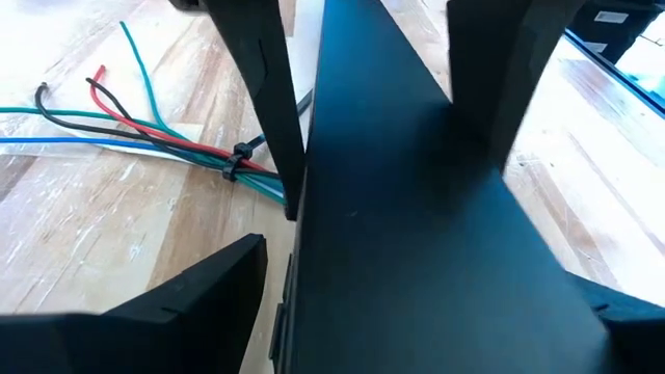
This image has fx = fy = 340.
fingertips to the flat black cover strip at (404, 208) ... 0.04m
